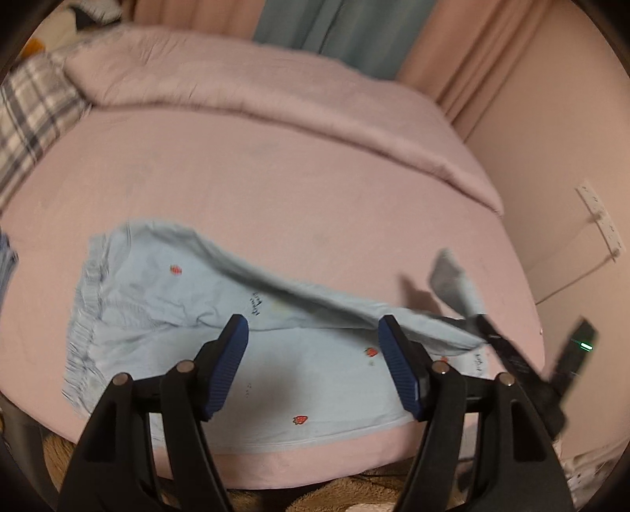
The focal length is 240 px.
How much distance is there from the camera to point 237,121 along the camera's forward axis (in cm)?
54.0

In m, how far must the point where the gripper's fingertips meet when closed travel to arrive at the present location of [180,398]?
0.085

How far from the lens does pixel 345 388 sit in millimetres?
291

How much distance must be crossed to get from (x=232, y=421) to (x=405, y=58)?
5.322 ft

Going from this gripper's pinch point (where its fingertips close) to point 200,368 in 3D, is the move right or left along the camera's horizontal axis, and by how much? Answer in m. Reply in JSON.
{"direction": "left", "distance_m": 0.042}

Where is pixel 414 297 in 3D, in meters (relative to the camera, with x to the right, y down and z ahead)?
(0.183, 0.075, 0.423)

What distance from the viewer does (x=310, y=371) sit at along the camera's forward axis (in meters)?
0.290

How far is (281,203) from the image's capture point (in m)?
0.435

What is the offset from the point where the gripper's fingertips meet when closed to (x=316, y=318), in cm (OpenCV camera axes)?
(0.0, 4.9, 19.6)

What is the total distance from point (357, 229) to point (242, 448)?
41.6 cm

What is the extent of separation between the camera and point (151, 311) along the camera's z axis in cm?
25.0

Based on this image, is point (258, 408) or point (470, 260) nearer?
point (258, 408)

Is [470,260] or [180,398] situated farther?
[470,260]

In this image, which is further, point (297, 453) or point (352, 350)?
point (352, 350)

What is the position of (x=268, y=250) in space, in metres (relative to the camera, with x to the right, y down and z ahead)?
(-0.075, -0.010, 0.372)

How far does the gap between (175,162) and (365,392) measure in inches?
20.95

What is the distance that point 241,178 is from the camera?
17.20 inches

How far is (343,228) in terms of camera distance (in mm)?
454

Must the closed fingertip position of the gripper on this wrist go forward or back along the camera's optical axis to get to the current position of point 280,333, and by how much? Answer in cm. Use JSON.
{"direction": "forward", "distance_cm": 17.5}

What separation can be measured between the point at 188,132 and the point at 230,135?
0.361ft

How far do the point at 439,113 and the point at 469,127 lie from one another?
1.329 ft

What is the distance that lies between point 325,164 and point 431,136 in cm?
56.1

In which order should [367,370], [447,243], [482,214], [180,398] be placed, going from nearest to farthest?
[180,398] → [367,370] → [447,243] → [482,214]

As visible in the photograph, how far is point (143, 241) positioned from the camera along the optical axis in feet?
0.947

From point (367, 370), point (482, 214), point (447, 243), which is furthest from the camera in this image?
point (482, 214)

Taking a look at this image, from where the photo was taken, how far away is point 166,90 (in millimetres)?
449

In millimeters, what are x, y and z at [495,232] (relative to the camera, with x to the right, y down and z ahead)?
(679, -94, 731)
